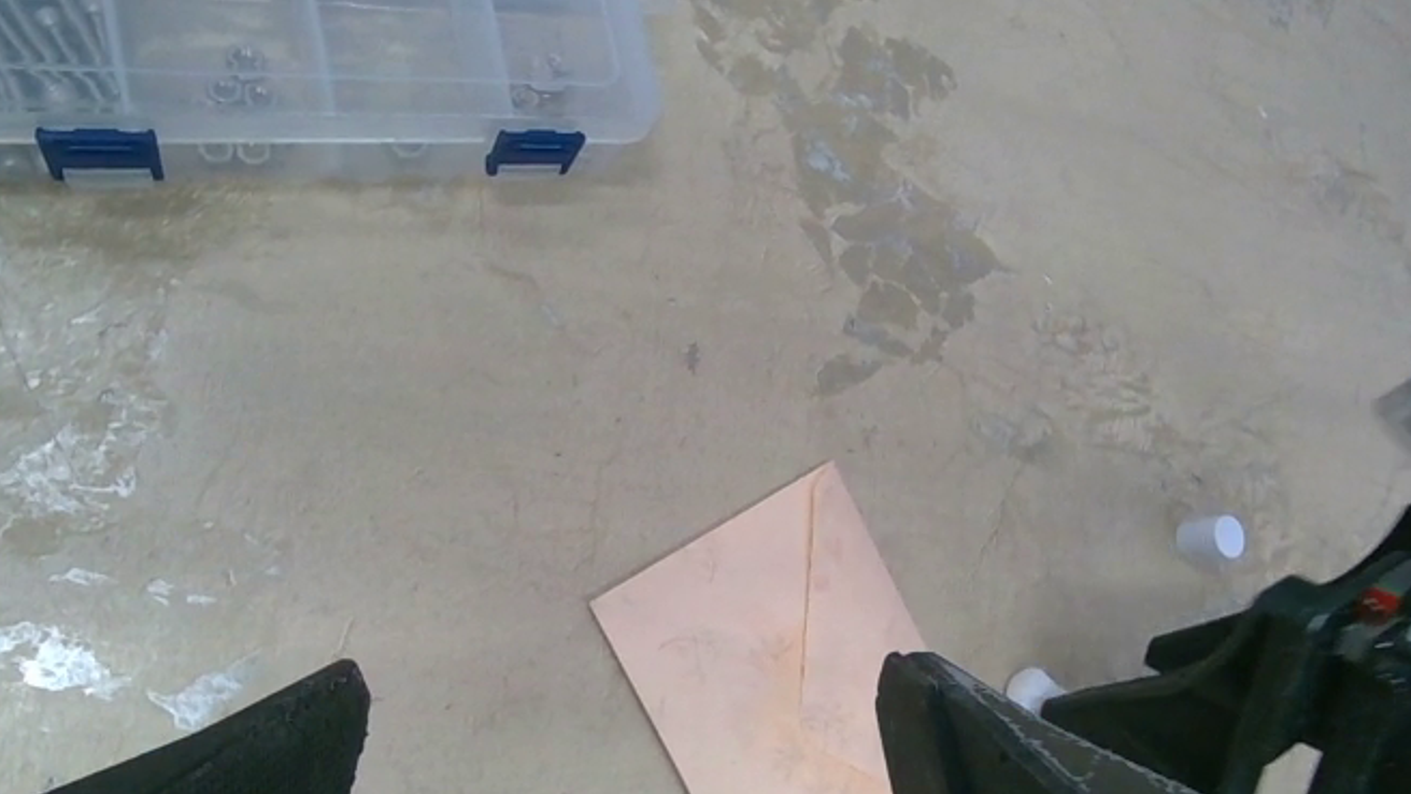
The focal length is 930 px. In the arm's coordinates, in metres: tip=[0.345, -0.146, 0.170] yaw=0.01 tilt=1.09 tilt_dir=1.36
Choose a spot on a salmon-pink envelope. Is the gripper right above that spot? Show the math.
Salmon-pink envelope: at (773, 726)
Where the gripper would land: (467, 689)
Offset right in the image ≈ 0.108 m
Offset up in the image ≈ -0.012 m
Image right, in the arm's axes = (cos(yaw), sin(yaw)) = (cos(0.01), sin(0.01)) = (1.000, 0.010)
Image up, in the arm's axes = (-sin(yaw), cos(yaw)) = (-0.010, 1.000)
Move = offset right × image right + offset up × image up = 0.108 × (1.000, 0.010) + (-0.012) × (-0.010, 1.000) = (0.108, -0.011) m
Goal = tip + move = (0.345, -0.146) + (0.108, -0.011) = (0.453, -0.157) m
Length of the move = √(0.108² + (-0.011)²) = 0.109 m
Lined up (within 0.02 m)? 0.109 ≥ 0.02, so no
